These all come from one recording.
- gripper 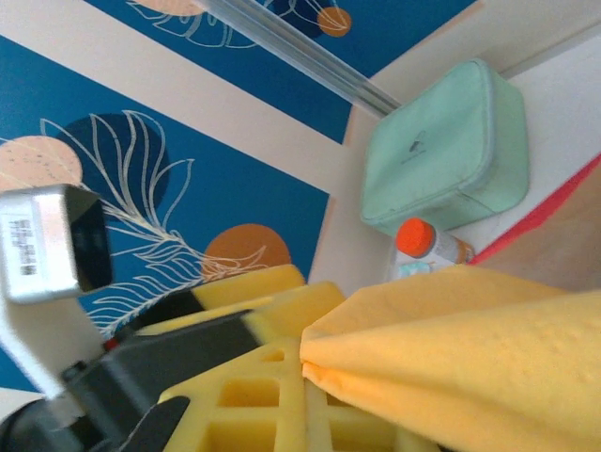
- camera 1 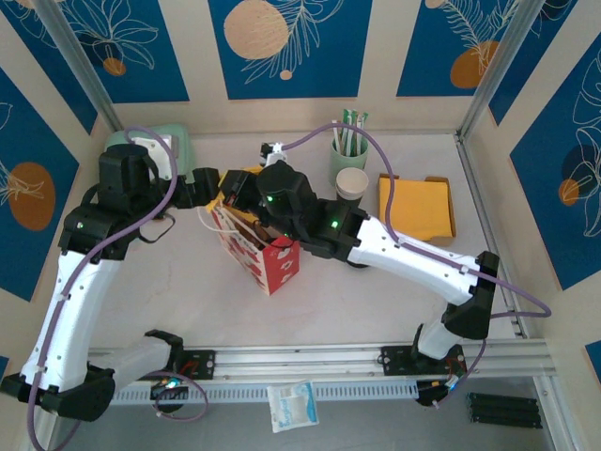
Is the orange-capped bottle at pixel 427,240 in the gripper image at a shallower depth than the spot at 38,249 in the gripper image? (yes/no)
no
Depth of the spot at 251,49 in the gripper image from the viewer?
66.1 centimeters
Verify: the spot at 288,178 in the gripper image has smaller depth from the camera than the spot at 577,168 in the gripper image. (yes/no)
no
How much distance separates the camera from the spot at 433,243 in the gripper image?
49.2 centimeters
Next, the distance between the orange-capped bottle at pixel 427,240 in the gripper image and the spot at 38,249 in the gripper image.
44.8 centimeters
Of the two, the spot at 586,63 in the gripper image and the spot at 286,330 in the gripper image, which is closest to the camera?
the spot at 286,330 in the gripper image
